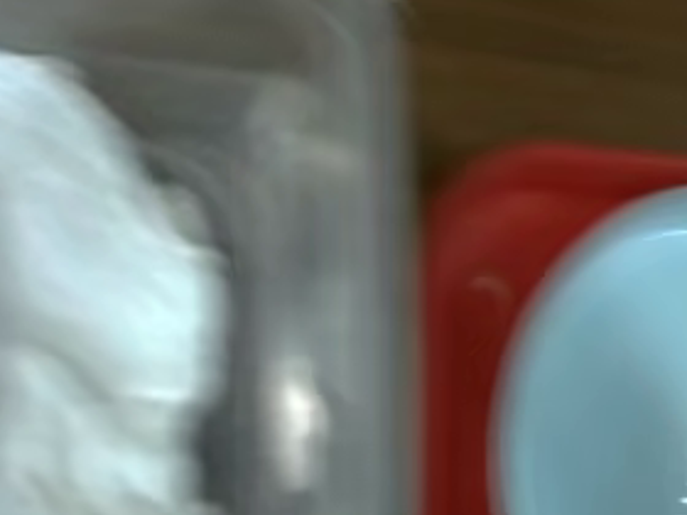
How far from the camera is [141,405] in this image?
21.9 cm

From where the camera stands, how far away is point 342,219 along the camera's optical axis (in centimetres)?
25.1

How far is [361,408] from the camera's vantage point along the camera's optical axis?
0.25 m

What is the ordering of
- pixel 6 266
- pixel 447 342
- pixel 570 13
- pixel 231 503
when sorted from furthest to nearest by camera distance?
pixel 570 13, pixel 447 342, pixel 231 503, pixel 6 266

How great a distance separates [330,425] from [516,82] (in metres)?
0.14

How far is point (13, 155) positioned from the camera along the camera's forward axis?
214mm

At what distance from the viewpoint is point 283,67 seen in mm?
244

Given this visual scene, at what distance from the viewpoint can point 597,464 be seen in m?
0.26

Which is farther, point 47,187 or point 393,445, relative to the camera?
point 393,445

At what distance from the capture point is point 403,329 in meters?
0.25

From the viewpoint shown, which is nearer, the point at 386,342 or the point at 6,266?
the point at 6,266

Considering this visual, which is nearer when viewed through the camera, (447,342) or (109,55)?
(109,55)

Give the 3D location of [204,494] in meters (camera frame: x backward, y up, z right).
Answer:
(-0.234, -0.069, -0.039)

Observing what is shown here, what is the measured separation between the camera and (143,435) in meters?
0.22

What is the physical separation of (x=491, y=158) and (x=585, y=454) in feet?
0.35

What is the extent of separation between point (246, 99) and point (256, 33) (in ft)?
0.15

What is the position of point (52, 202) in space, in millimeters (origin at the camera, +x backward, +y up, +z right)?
(-219, 13, -73)

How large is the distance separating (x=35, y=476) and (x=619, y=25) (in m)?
0.24

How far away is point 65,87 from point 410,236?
0.11m

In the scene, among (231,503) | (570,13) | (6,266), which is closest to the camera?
(6,266)

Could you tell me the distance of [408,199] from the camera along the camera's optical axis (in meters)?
0.26

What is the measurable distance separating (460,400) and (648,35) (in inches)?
6.15

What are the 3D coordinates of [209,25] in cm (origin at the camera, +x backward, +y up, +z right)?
(-20.6, 5.6, -3.1)
